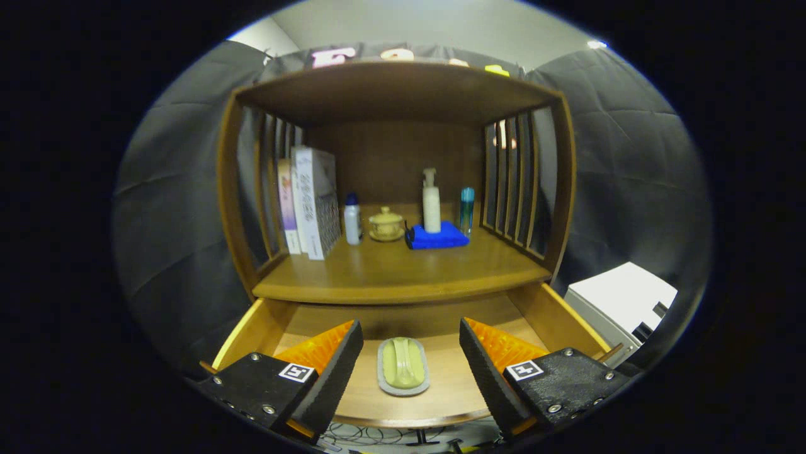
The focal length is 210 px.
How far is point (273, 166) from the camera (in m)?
0.32
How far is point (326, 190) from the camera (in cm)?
41.6
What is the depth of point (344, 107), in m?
0.34
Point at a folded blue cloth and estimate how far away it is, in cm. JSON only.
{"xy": [438, 237], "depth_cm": 45.8}
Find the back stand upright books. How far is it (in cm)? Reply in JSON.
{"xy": [312, 202], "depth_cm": 34.3}
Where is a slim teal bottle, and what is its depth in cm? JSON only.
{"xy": [466, 210], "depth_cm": 49.3}
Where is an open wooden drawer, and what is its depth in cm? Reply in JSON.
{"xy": [557, 318], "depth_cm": 24.3}
